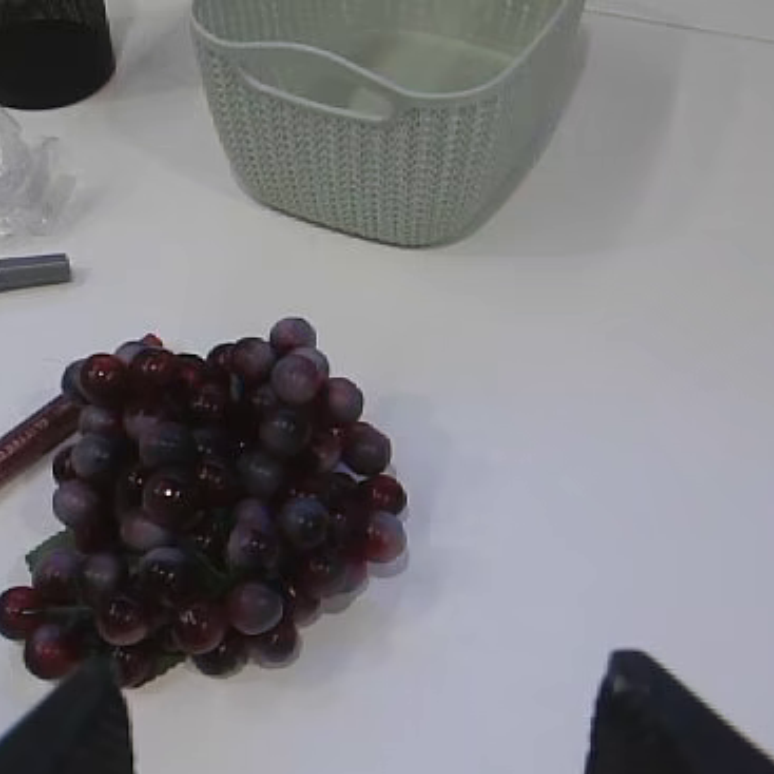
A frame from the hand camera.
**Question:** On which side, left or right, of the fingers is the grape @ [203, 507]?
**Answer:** left

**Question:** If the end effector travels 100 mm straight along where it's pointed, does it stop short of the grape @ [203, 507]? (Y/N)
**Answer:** Y

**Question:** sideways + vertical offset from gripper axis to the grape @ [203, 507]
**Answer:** left: 47 mm, down: 81 mm

